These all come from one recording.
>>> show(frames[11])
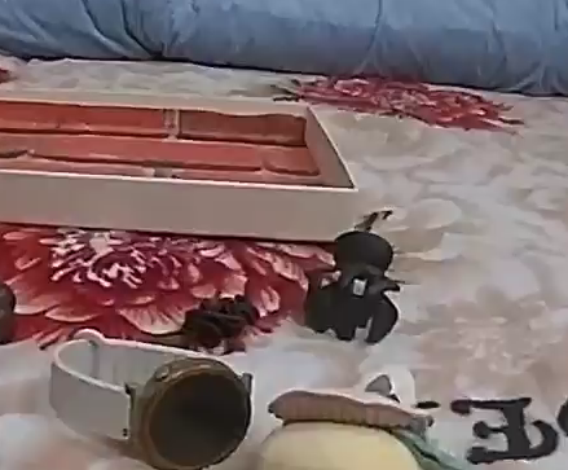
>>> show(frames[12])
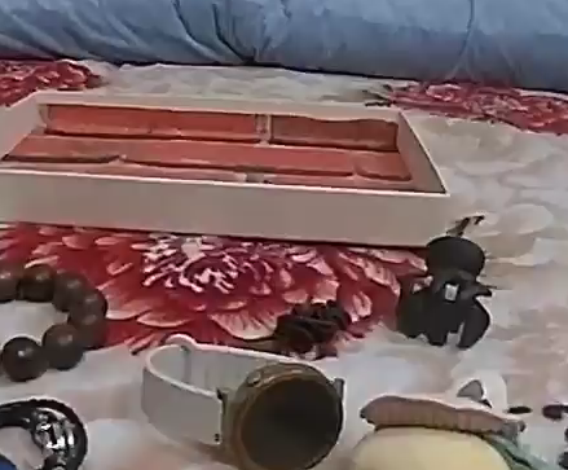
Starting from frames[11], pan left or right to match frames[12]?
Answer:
left
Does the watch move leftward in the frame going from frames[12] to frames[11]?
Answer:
yes
